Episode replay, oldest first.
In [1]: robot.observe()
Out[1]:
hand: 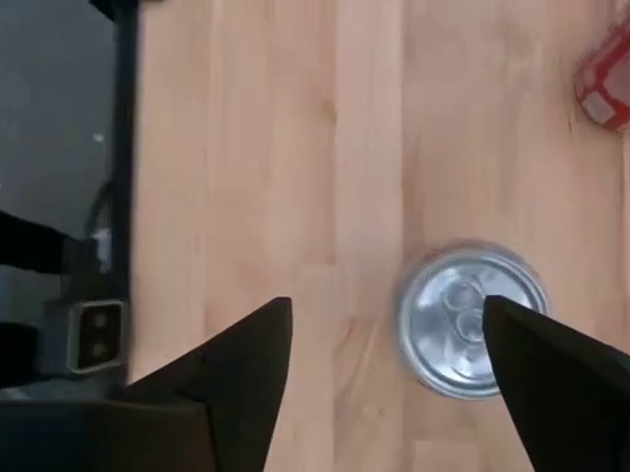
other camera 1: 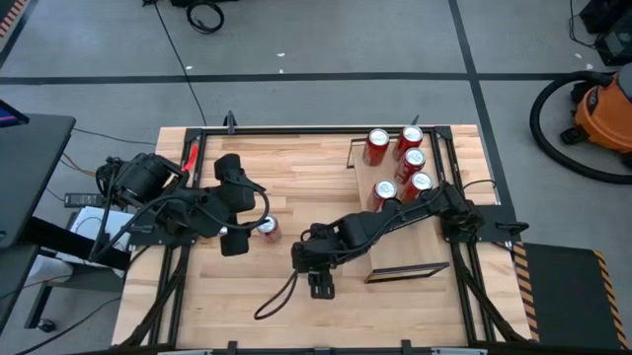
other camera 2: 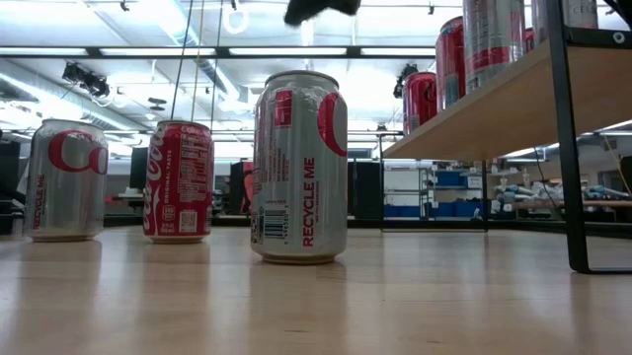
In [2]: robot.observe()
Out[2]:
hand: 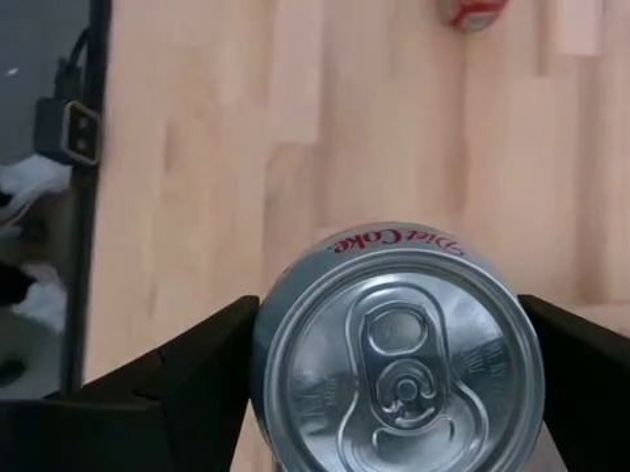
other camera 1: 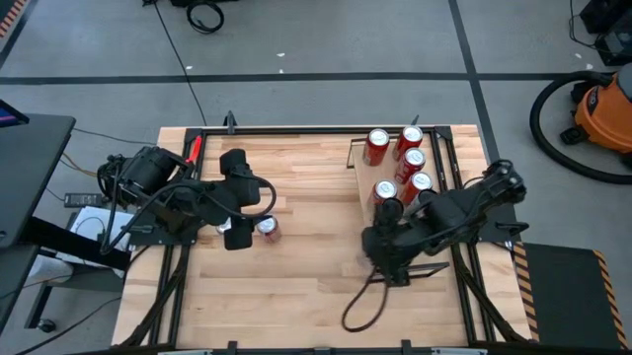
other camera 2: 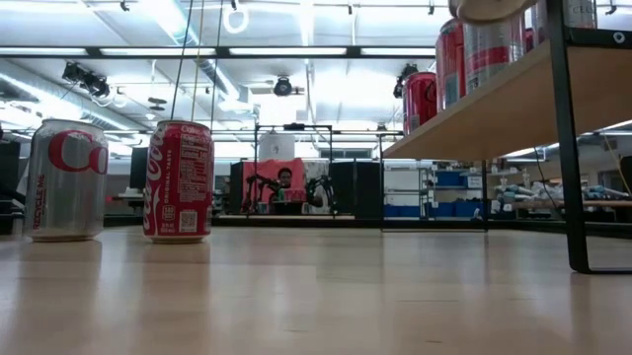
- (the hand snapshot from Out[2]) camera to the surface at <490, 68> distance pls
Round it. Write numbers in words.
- forty centimetres
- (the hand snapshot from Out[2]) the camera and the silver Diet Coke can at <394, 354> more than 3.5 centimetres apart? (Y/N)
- Y
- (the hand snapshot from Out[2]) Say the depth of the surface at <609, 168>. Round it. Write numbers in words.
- thirty-nine centimetres
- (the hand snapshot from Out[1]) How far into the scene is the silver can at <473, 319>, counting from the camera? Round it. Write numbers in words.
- fifteen centimetres
